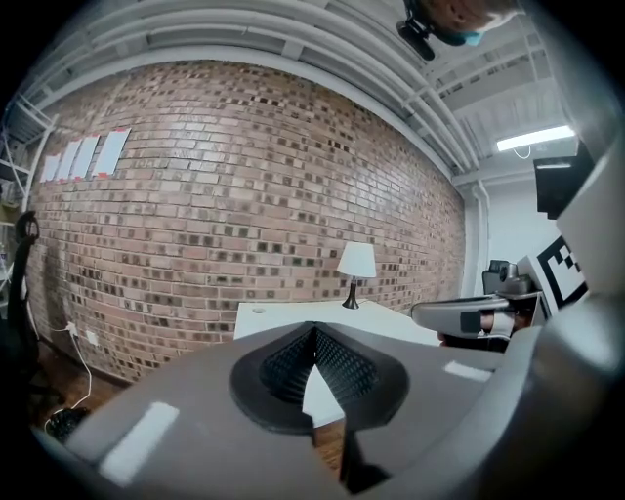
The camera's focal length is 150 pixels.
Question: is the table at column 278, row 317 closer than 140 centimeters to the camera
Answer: yep

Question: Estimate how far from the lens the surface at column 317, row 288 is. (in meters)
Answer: about 0.814 meters

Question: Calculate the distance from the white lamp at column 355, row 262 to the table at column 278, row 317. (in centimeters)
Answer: about 43.8 centimeters

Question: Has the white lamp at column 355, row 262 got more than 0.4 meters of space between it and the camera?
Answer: yep

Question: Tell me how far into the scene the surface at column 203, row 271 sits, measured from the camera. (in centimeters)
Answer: about 58.5 centimeters

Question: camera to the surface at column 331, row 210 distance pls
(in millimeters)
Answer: about 839 millimeters

